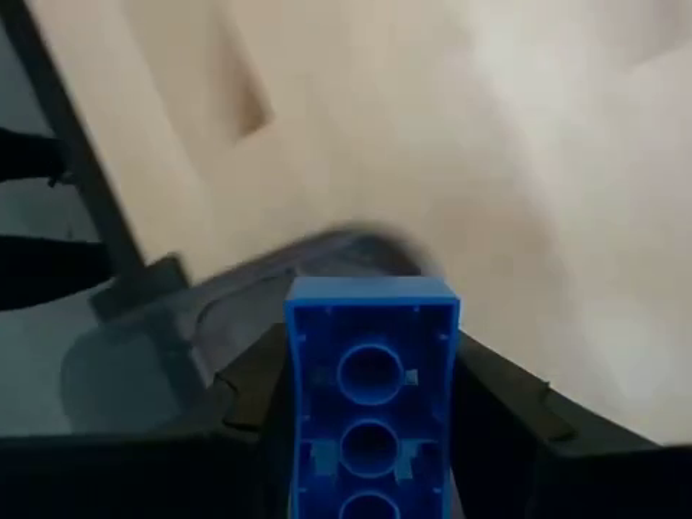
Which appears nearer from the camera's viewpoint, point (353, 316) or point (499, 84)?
point (353, 316)

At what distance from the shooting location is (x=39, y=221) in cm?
110.8

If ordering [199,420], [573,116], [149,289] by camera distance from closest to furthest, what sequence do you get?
[199,420] < [573,116] < [149,289]

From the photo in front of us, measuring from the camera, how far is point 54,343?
118.7 cm

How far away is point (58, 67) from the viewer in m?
0.229

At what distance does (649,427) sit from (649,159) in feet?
0.381

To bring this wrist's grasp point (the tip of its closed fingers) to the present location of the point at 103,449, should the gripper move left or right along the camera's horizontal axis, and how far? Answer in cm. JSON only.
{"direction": "left", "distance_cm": 2.5}

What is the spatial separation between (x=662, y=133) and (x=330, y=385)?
182 mm

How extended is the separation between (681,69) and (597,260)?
0.261 ft

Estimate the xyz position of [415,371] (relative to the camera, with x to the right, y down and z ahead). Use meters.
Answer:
(0.013, 0.020, 0.086)

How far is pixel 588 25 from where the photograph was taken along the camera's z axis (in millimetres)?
188

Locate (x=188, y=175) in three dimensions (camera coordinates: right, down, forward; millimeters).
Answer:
(-78, -41, 227)

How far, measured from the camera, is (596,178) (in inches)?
7.73

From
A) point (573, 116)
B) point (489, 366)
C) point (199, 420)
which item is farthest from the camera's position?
point (573, 116)

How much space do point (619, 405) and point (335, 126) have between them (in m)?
0.177

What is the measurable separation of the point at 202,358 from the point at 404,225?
0.408ft

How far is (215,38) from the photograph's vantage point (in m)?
0.214

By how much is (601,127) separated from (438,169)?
67 millimetres

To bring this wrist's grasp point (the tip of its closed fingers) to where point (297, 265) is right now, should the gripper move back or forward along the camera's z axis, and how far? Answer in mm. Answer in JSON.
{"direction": "forward", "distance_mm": 114}

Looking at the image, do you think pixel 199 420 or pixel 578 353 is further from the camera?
pixel 578 353

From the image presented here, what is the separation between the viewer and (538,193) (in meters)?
0.201

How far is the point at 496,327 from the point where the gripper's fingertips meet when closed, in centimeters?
12.0

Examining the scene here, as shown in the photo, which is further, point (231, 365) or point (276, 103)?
point (276, 103)

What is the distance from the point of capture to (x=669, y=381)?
204 mm

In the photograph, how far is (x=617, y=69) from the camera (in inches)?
7.43

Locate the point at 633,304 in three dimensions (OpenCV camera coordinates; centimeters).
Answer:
(12.2, 1.9, 20.1)

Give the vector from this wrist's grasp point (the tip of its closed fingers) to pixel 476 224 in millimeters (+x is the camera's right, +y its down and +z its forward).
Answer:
(51, -35, 98)
